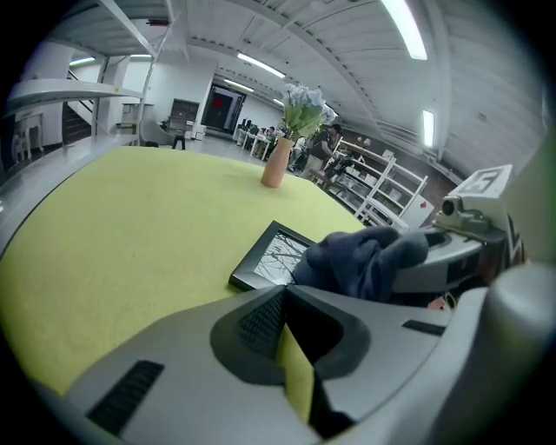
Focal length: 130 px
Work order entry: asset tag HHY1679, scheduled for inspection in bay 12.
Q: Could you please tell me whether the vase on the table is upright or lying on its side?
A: Upright
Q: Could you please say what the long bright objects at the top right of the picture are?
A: Ceiling lights
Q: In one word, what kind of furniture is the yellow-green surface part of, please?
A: Table
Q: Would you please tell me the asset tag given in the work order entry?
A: The asset tag is HHY1679.
Q: Please tell me the depth of the cloth @ <366, 260> as seen from the camera. Report lengths in m. Return JSON.
A: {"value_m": 0.096}
Q: How far is pixel <301, 237> from where the picture was taken, in m? Return JSON.
A: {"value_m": 0.204}
